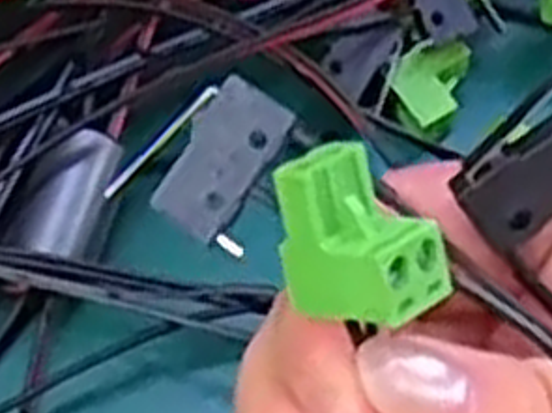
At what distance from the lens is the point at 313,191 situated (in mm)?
156

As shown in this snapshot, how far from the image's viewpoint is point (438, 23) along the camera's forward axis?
280 mm

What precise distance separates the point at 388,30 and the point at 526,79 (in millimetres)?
45

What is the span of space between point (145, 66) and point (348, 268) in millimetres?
124

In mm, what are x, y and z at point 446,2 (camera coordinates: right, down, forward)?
(33, -39, 279)

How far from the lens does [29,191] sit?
0.26m

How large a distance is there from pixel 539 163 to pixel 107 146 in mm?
108

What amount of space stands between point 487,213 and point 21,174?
11.0 centimetres

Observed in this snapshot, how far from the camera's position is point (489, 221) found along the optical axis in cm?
17.8

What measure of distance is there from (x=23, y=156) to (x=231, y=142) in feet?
0.31

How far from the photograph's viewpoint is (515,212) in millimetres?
178

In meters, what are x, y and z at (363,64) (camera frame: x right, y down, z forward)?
(0.017, -0.028, 0.280)

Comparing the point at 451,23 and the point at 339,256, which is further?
the point at 451,23

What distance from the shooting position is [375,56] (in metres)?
0.28

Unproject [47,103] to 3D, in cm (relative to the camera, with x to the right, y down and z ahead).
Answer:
(-4.2, -1.9, 26.3)

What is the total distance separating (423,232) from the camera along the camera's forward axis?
157 millimetres

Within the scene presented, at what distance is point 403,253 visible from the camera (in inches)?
6.11

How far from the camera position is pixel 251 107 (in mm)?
178
